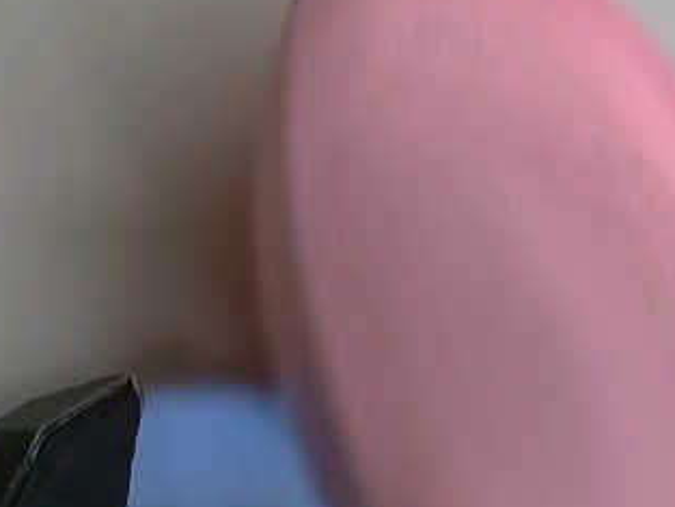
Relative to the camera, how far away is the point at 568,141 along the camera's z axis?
8.96 inches

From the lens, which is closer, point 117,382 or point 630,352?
point 117,382

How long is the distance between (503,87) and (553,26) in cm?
2.6

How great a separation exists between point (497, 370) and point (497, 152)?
0.181ft

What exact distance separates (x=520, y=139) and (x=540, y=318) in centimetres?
4.6

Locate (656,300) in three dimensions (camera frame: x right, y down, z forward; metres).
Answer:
(0.088, 0.013, 0.234)

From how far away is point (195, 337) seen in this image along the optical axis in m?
0.152

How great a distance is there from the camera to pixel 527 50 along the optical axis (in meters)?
0.221

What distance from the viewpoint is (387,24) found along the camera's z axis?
0.191 meters

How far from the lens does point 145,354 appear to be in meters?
0.148

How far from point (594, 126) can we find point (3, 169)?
155 millimetres

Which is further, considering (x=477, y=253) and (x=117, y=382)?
(x=477, y=253)

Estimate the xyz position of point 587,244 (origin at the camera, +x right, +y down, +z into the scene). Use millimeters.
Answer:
(65, -2, 223)

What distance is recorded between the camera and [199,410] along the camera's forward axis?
0.469 feet

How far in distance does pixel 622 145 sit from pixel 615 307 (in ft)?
0.160

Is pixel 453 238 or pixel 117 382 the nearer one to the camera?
pixel 117 382

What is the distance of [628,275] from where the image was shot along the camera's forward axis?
0.754ft

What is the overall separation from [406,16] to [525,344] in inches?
3.08

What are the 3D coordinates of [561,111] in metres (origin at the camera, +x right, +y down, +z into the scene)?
(0.059, -0.037, 0.227)

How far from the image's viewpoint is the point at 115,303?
15.1cm

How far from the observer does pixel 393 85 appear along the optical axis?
0.190 m
